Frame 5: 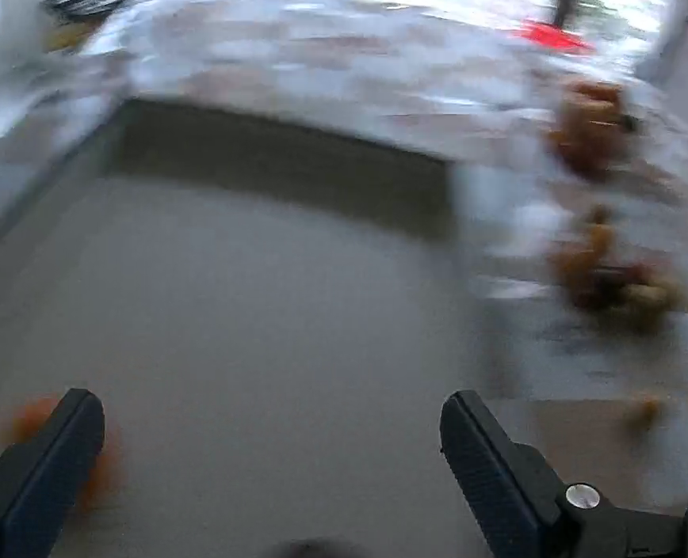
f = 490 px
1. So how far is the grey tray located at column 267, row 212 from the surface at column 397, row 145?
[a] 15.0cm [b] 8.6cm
b
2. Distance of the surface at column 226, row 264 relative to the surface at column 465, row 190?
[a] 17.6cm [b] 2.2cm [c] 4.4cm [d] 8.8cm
a
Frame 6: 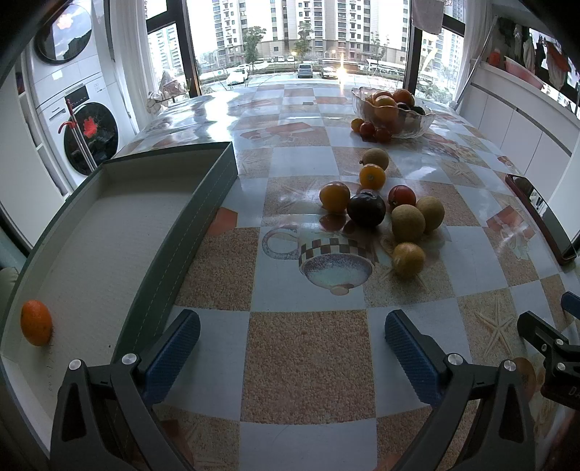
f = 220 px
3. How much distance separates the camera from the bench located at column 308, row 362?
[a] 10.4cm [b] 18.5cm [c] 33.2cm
a
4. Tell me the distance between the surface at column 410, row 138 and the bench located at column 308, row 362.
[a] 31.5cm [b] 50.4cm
a
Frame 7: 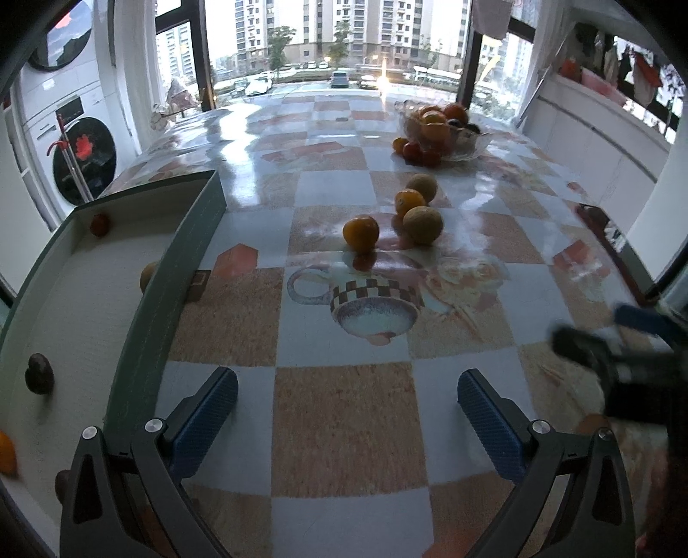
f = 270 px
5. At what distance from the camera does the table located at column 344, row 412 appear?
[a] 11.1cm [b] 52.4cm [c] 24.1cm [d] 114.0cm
a
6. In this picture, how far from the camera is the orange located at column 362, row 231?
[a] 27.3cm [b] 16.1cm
b
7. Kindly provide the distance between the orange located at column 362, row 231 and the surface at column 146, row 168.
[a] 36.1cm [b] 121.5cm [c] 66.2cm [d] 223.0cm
a
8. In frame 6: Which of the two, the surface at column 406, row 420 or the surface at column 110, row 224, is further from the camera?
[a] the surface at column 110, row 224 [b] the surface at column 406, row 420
a
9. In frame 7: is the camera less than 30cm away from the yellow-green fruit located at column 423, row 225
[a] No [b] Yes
b
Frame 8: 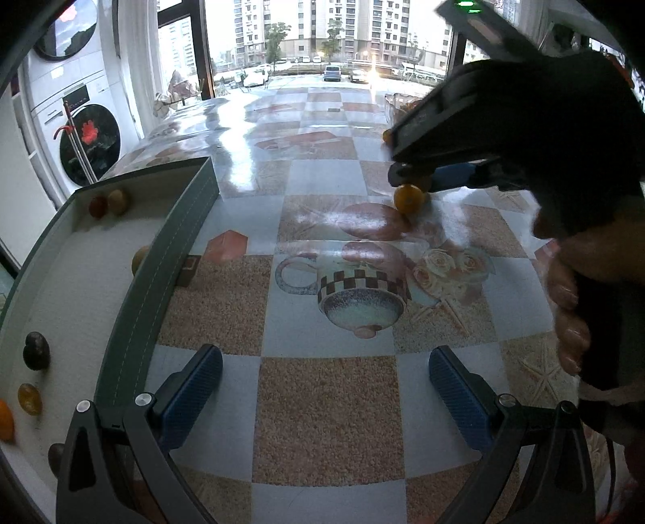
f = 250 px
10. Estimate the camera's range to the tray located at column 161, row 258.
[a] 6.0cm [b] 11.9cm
b
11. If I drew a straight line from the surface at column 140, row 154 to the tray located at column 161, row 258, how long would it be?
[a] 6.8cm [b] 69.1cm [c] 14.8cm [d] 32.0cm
d
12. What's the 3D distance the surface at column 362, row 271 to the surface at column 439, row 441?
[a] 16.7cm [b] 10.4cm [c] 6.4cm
b
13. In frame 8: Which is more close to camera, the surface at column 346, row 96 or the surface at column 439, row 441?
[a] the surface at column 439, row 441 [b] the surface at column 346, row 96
a
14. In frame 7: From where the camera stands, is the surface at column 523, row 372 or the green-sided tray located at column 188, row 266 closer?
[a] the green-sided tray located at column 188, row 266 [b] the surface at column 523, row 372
b
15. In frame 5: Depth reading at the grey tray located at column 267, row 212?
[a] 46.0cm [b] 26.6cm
b
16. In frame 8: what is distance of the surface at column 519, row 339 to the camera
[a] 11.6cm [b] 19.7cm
a
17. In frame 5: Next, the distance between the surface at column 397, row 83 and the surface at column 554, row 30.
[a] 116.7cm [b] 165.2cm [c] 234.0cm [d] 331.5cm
b
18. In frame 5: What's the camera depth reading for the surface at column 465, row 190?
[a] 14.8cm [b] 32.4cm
b
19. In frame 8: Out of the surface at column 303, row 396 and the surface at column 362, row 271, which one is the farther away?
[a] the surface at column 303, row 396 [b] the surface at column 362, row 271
b
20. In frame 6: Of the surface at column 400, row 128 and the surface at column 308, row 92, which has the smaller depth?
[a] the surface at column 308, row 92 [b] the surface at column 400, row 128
b
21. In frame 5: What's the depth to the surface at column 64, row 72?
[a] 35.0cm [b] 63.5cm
a
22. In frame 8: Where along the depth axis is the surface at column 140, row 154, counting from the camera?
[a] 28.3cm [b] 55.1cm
a
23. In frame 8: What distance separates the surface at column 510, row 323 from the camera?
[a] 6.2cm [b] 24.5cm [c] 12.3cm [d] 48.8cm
c
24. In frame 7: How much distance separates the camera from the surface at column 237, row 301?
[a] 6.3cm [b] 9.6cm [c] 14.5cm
c
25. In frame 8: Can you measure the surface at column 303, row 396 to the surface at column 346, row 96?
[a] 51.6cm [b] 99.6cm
a
